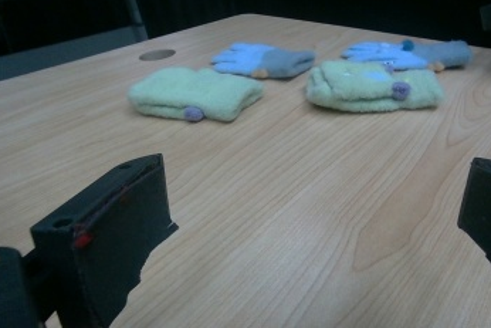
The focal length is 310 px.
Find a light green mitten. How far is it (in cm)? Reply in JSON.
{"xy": [182, 93], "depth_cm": 27.6}
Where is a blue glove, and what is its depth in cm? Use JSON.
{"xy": [258, 61], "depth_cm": 35.3}
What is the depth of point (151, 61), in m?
0.409
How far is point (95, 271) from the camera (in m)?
0.061
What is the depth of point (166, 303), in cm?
13.6
